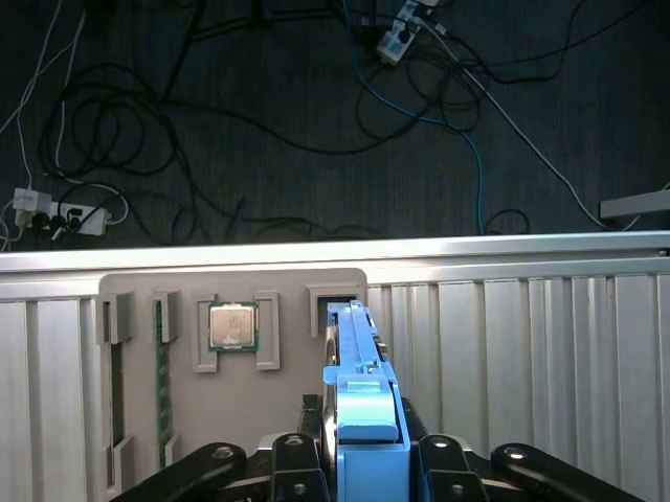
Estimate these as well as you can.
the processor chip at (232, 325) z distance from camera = 313 millimeters
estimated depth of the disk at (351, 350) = 159 millimeters
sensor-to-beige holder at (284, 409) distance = 324 millimeters
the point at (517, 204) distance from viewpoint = 1212 millimeters
